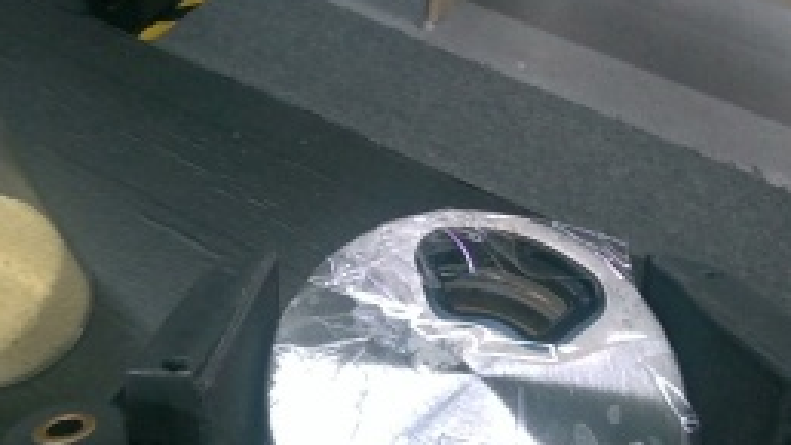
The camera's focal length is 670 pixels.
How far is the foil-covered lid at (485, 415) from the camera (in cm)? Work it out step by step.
Physical size ~ 5.2 cm
Edge pixels: (268, 415), (694, 415)
Size in the image = 694 - 268 = 426 px
Depth = focal length * physical size / size in the image = 670 * 5.2 / 426 = 8.2 cm
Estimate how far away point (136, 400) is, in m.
0.069
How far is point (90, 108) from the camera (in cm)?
33.1
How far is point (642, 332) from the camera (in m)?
0.088
